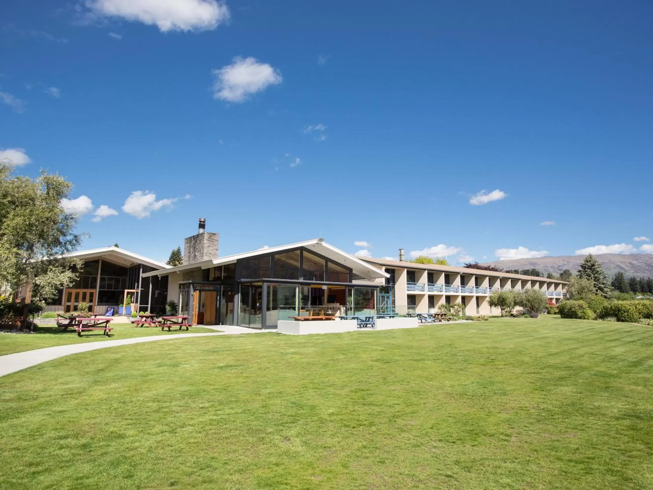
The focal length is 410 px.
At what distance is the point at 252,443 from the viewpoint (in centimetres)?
527

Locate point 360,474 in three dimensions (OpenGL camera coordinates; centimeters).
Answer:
(37, -248, -443)

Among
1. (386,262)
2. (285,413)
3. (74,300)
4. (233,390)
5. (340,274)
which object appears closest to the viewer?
(285,413)

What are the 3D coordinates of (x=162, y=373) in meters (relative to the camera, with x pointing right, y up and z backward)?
(-3.63, -2.86, -9.31)

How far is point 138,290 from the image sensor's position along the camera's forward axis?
3349 cm

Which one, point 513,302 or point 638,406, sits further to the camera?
point 513,302

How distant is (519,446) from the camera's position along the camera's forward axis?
16.9ft

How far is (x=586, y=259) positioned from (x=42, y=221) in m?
69.1

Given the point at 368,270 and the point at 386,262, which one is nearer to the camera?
the point at 368,270

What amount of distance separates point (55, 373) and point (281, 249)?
602 inches

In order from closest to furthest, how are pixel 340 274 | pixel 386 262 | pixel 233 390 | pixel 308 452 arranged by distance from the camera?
pixel 308 452, pixel 233 390, pixel 340 274, pixel 386 262

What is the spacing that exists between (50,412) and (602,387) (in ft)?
32.2

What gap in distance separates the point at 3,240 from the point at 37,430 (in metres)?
16.5

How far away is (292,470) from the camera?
14.8 feet

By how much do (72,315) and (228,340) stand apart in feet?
32.8

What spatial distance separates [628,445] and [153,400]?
279 inches

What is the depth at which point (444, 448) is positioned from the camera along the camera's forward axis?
511cm

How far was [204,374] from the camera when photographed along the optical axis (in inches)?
363

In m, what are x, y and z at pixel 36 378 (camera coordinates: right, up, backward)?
(-5.95, -2.75, -8.68)

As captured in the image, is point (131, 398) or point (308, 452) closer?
point (308, 452)

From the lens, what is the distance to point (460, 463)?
15.4 feet

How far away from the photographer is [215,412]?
6.47 m

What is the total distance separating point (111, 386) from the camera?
7989 mm
